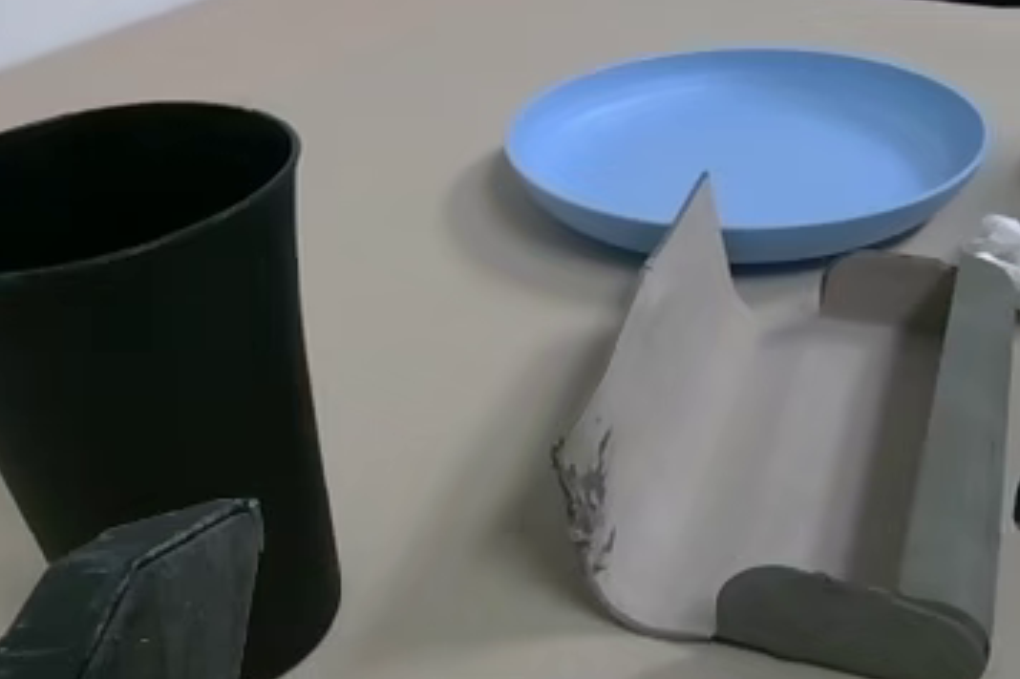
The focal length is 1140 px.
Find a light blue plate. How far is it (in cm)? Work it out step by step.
Pixel: (829, 153)
Edges: (508, 156), (981, 156)
Size in pixels = 981 − 508 = 473 px
Real size ≈ 18.7 cm
Distance = focal length × real size / size in pixels = 1140 × 18.7 / 473 = 45.1 cm
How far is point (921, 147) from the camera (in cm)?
47.7
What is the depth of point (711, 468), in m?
0.319
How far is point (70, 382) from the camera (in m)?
0.208
